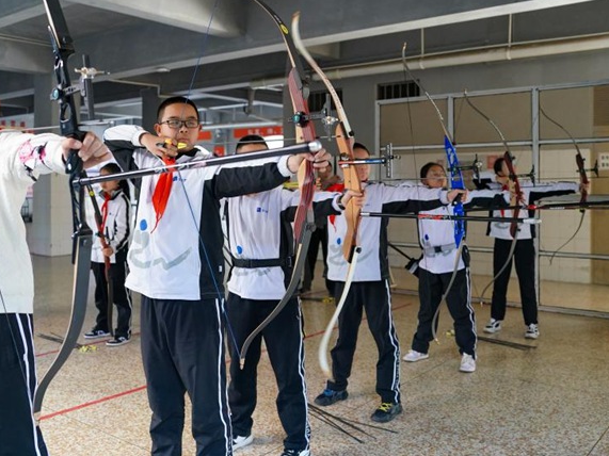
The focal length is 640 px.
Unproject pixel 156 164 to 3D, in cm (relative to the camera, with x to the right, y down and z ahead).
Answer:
(-47, -20, 202)

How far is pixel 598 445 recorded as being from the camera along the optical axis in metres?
2.51

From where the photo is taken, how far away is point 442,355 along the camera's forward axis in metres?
3.87

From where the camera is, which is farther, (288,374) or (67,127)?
(288,374)

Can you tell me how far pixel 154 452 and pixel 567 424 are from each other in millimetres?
1726

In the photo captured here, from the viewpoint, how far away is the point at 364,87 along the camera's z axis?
7.58 m

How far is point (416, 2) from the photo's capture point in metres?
4.91

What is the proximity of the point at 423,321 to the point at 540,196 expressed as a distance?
1.31 metres

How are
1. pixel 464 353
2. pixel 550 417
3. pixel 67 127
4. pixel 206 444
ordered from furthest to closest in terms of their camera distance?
pixel 464 353 > pixel 550 417 > pixel 206 444 > pixel 67 127

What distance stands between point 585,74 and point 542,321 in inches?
110

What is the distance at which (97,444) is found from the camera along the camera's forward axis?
2.38 m

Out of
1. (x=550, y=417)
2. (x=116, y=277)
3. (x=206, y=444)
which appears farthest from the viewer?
(x=116, y=277)

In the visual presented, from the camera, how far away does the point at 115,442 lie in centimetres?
241

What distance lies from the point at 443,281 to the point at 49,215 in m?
6.29

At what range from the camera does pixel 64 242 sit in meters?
8.70

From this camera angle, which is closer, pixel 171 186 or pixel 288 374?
pixel 171 186

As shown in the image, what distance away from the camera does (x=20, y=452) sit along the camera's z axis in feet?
4.35

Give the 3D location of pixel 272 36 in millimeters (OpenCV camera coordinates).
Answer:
(-283, -1685, 5630)

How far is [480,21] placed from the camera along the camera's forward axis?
6.54 meters

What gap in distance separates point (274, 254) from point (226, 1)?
4028mm

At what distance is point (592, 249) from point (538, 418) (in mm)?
4298

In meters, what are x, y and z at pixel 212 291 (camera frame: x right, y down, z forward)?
(-0.27, 0.18, 1.85)

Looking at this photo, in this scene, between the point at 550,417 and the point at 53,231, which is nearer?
the point at 550,417
